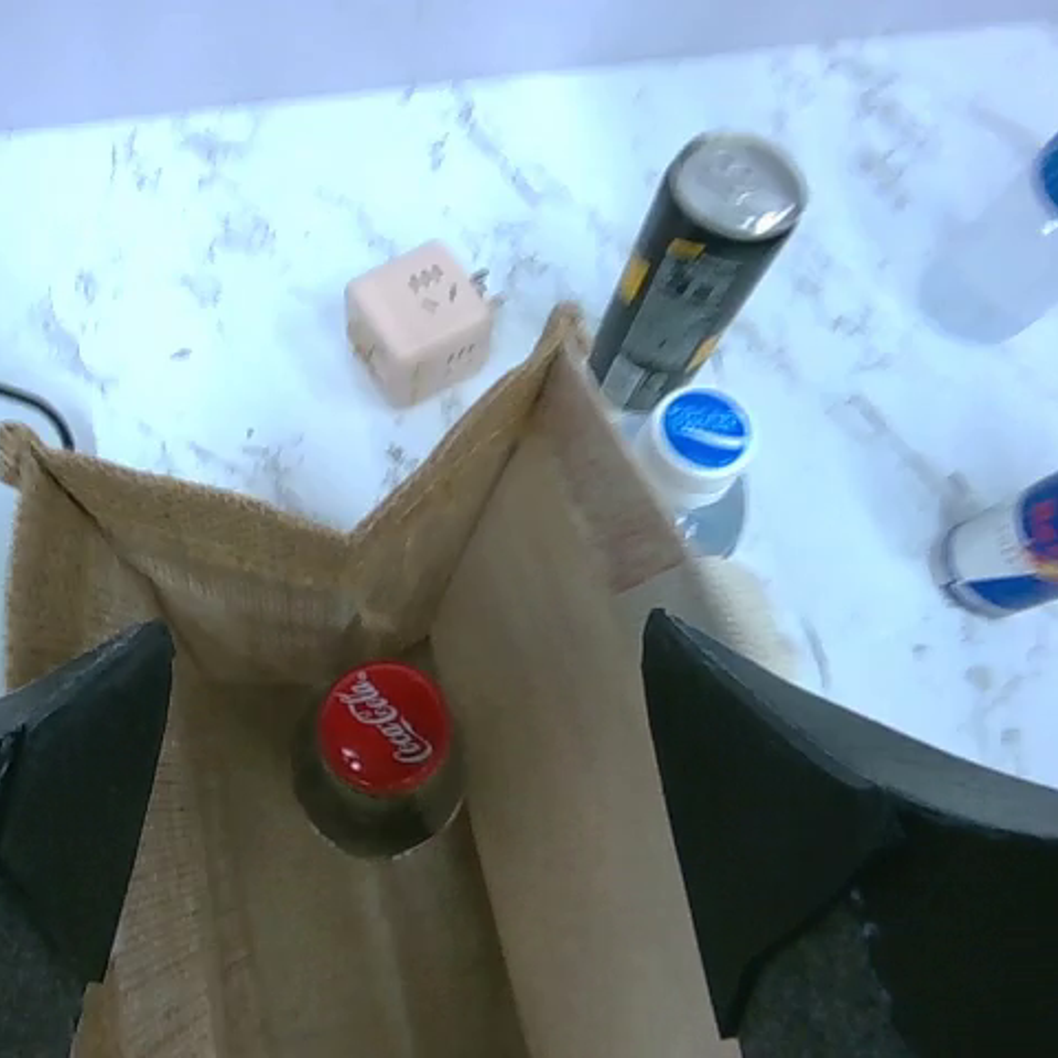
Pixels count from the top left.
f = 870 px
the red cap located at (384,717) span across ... 1 inch
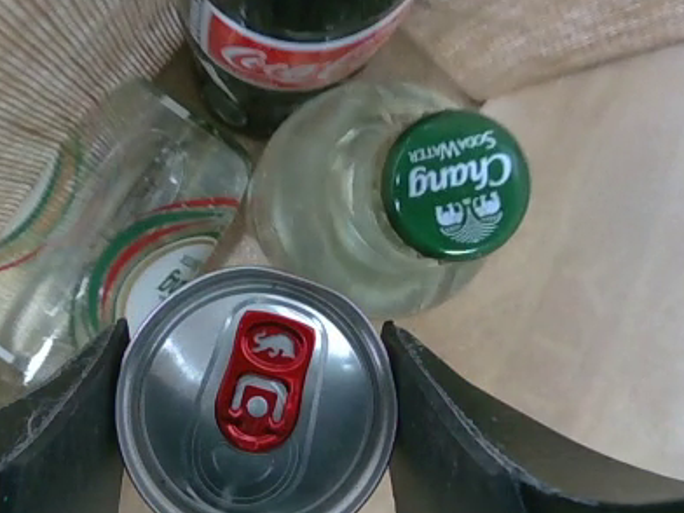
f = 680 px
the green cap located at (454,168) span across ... 1 inch
